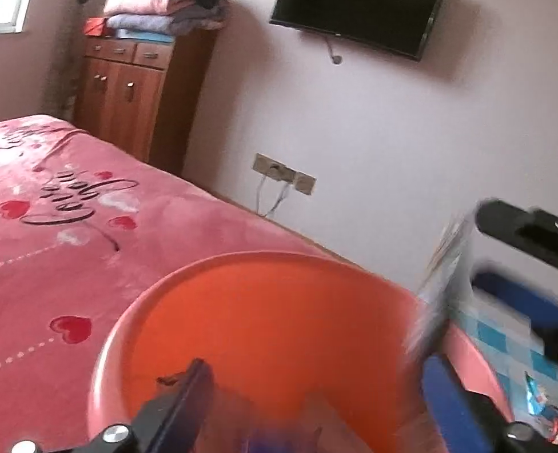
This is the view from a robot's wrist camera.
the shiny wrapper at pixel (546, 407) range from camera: 27.4 cm.
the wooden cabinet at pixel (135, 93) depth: 168.1 cm.
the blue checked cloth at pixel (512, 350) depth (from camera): 41.9 cm.
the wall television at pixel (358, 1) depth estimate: 123.4 cm.
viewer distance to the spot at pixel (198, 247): 63.2 cm.
